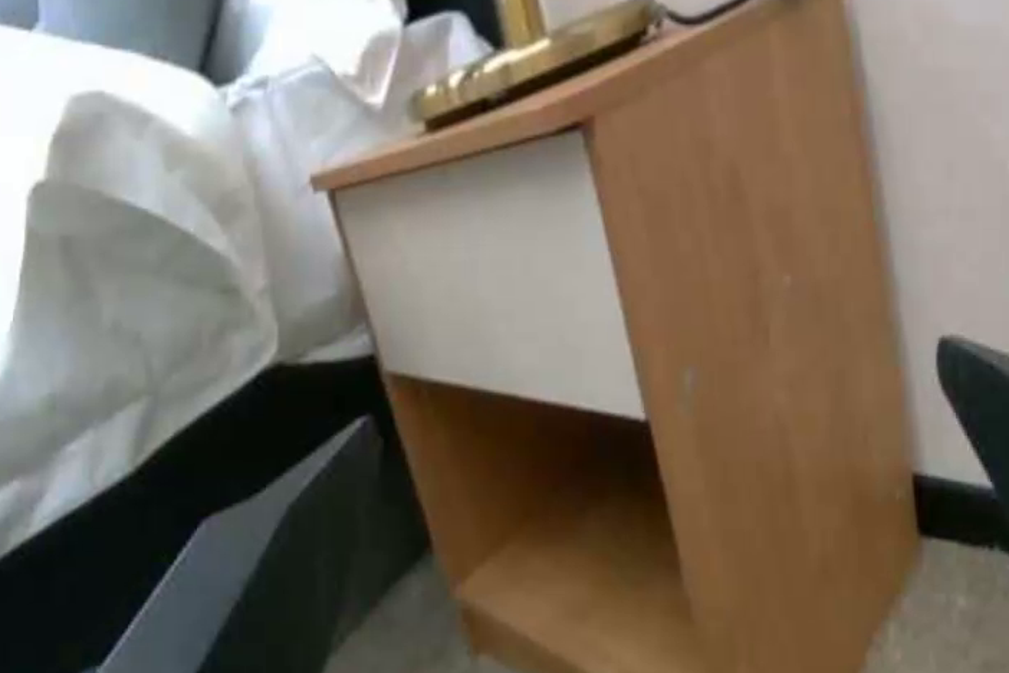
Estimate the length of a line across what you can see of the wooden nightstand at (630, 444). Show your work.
Real size: about 48.2 cm
Opposite edges: (426, 511), (896, 358)
Size in pixels = sqrt((896 - 426)^2 + (511 - 358)^2) = 494 px
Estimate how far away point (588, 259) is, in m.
0.43
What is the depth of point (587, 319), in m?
0.45
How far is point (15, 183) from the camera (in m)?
0.44
